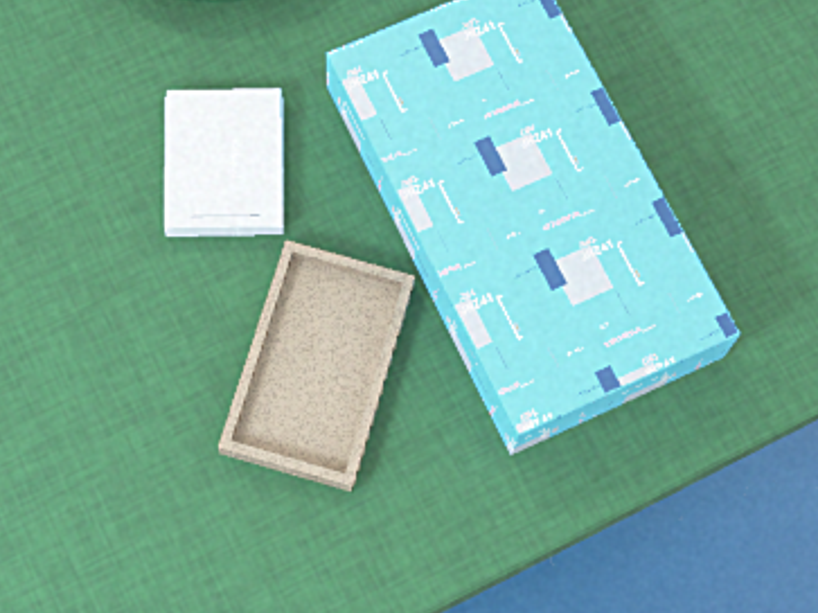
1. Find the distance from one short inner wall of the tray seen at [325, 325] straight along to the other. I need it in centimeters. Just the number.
10.3
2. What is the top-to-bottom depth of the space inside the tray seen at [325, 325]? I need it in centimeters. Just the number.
0.9
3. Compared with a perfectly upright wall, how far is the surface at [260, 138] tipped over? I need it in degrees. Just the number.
90
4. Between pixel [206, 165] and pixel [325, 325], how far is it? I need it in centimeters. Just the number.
10.5
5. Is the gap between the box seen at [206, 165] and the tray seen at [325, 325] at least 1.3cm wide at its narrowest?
no
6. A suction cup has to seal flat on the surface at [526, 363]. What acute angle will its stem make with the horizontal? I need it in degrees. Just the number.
90
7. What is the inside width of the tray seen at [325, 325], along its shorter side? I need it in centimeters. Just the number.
5.9
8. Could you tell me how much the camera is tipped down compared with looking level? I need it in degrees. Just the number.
72
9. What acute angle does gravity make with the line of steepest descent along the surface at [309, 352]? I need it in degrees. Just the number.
90
